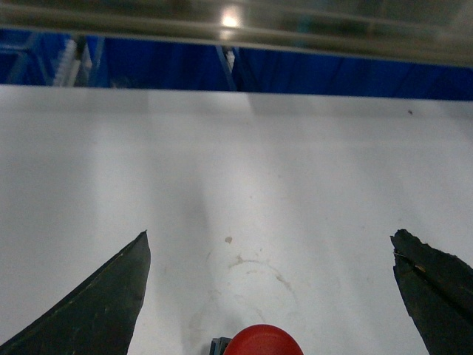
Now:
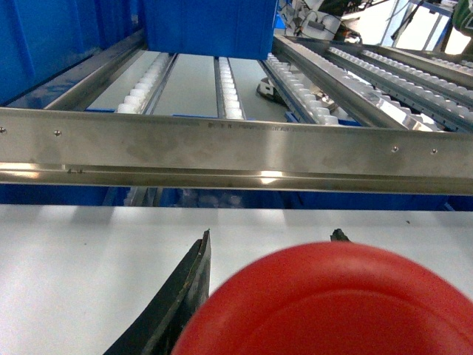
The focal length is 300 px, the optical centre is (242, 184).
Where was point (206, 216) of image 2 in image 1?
[130, 101]
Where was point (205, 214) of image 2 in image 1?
[127, 97]
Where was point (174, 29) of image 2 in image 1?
out of view
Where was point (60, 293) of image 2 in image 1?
out of view
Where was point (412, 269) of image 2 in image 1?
on the gripper
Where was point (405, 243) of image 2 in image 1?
[408, 138]
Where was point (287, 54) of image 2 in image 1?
out of view
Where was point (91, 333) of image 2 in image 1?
out of view
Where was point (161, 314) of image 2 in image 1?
on the gripper
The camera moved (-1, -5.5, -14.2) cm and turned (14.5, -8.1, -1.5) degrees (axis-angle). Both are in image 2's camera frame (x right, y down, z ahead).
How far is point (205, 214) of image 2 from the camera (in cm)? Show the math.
Same point in image 1: (127, 97)
Lens distortion: small
Corrected for the turn = (127, 97) rotated by (-14.5, 8.1, 1.5) degrees = (178, 175)
Shift in y = 175 - 214 = -39 px
Pixels from centre = 175 - 184 = -9 px
Depth = (focal length * move down - pixels from centre * move ahead) / shift = (300 * (-5.5) - (-9) * (-14.2)) / (-39) = (-1650 - 127.8) / (-39) = -1777.8 / (-39) = 45.6 cm
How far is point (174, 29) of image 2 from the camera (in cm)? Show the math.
Same point in image 1: out of view, so can't triangulate
Depth by eye ~ 70.7 cm
